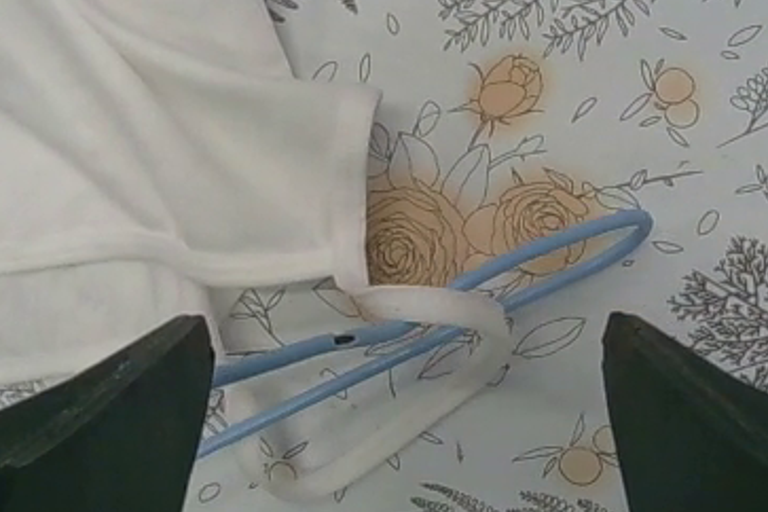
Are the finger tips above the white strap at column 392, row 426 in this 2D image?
Yes.
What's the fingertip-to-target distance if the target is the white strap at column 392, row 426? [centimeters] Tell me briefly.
From the end effector fingertips to the white strap at column 392, row 426 it is 10.2cm.
